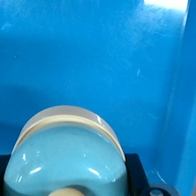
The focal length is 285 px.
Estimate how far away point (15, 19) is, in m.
0.237
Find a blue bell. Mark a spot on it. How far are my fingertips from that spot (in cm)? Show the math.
Where the fingertips would meet: pixel (68, 166), depth ≈ 16.4 cm
Blue bell: pixel (68, 170), depth ≈ 11.8 cm
Ahead = object depth − fingertip depth = 11.8 − 16.4 = -4.6 cm
Right of the fingertips ≈ 0.3 cm
Down from the fingertips ≈ -1.5 cm
Straight-line distance = √(ahead² + right² + down²) = √((-4.6)² + 0.3² + (-1.5)²) = 4.8 cm
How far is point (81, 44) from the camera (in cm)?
23.5
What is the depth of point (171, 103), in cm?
23.2
